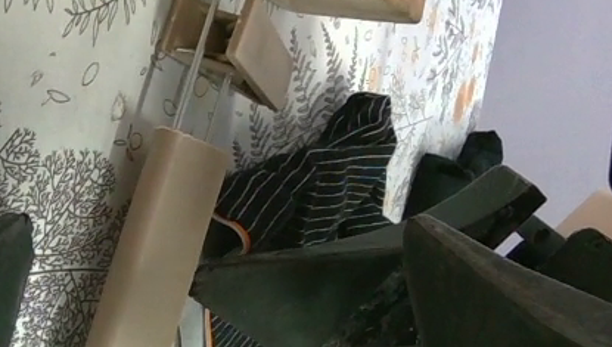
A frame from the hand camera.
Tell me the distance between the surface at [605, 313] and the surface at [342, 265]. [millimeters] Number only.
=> 120
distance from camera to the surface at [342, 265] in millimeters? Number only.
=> 209
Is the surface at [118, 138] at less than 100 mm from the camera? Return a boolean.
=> False
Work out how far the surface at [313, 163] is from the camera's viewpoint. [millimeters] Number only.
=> 259
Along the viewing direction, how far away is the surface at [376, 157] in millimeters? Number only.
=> 316
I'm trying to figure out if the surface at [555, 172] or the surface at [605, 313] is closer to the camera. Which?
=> surface at [605, 313]
